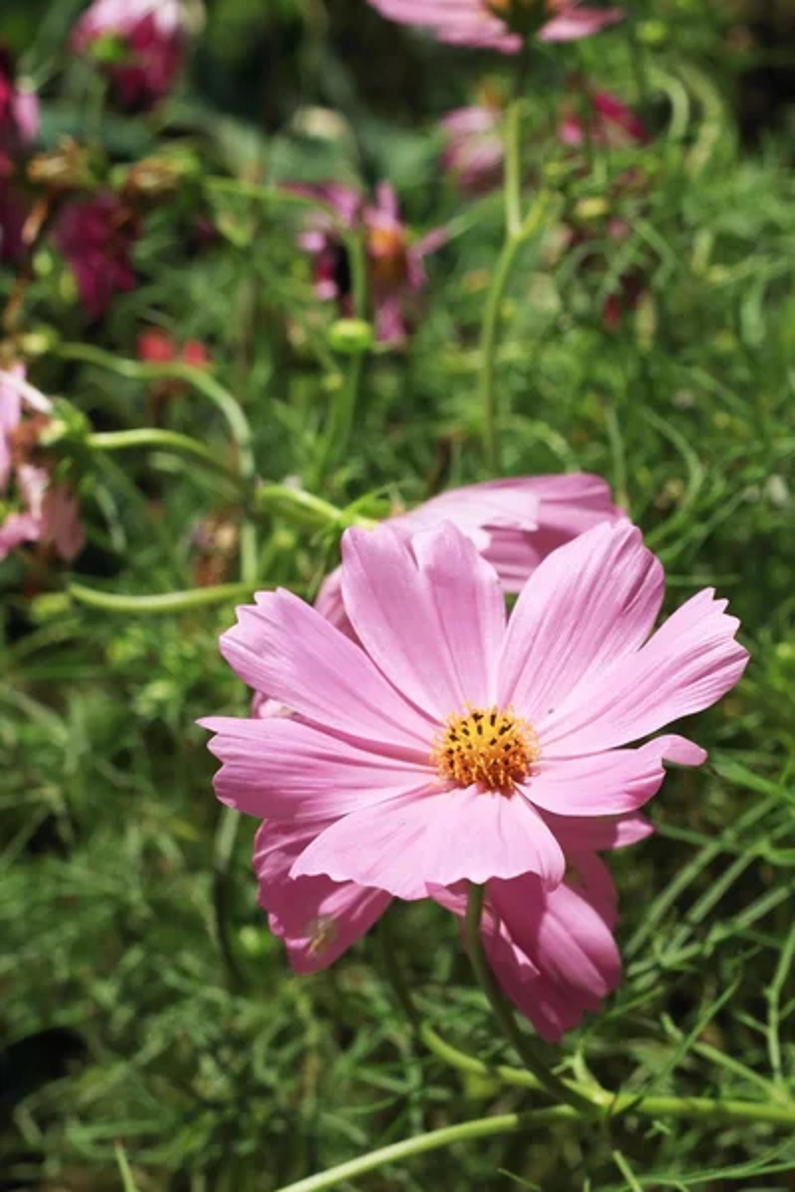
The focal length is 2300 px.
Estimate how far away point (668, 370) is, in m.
0.47
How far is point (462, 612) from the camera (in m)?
0.34
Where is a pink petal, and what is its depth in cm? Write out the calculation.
Pixel: (436, 843)
Endpoints: (299, 859), (553, 837)
Span in the image = sqrt((553 - 299)^2 + (859 - 837)^2) = 255 px
Physical span ≈ 3.3 cm
Depth = focal length * physical span / span in the image = 2300 * 3.3 / 255 = 29.8 cm
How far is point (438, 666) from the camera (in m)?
0.34
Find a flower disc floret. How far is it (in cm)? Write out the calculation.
Pixel: (485, 749)
Endpoints: (434, 751), (537, 745)
Span in the image = sqrt((537 - 434)^2 + (751 - 745)^2) = 103 px
Physical span ≈ 1.5 cm
Depth = focal length * physical span / span in the image = 2300 * 1.5 / 103 = 33.5 cm
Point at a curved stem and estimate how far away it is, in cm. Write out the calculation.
Pixel: (493, 320)
Endpoints: (493, 471), (505, 169)
Span in the image = sqrt((505 - 493)^2 + (471 - 169)^2) = 302 px
Physical span ≈ 5.4 cm
Depth = focal length * physical span / span in the image = 2300 * 5.4 / 302 = 41.1 cm
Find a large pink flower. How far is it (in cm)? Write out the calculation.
Pixel: (468, 706)
Endpoints: (225, 761), (738, 646)
Span in the image = sqrt((738 - 225)^2 + (761 - 646)^2) = 526 px
Physical span ≈ 7.4 cm
Depth = focal length * physical span / span in the image = 2300 * 7.4 / 526 = 32.4 cm
